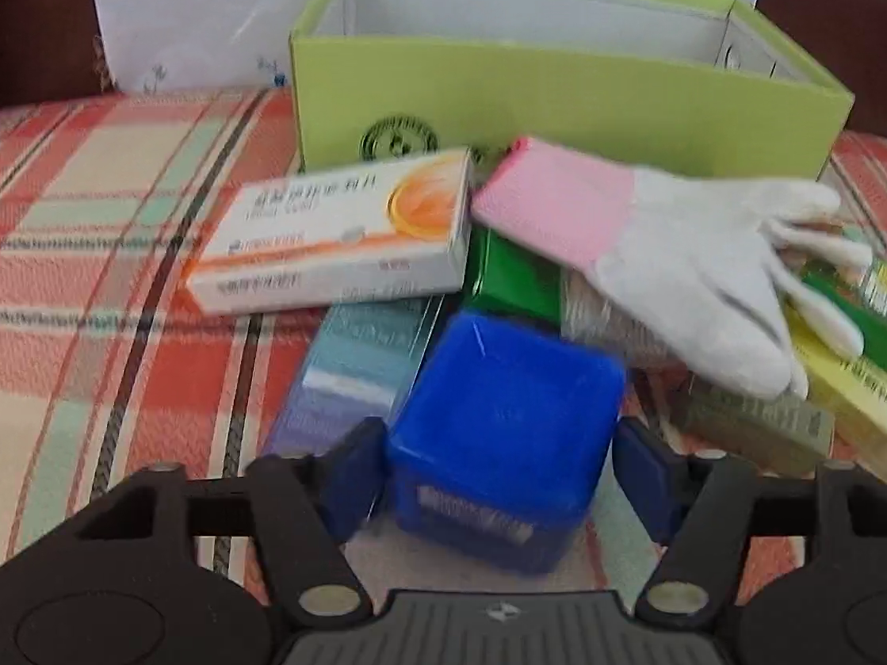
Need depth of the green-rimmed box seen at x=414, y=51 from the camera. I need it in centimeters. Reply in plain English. The depth of the green-rimmed box seen at x=414, y=51 is 22.9 cm.
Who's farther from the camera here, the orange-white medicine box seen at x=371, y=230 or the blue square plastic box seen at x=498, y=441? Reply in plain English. Between the orange-white medicine box seen at x=371, y=230 and the blue square plastic box seen at x=498, y=441, the more distant from the lens is the orange-white medicine box.
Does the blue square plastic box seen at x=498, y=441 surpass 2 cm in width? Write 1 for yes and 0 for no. 1
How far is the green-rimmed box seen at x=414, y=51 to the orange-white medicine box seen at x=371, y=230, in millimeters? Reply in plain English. The segment joining the green-rimmed box seen at x=414, y=51 and the orange-white medicine box seen at x=371, y=230 has a length of 81 mm.
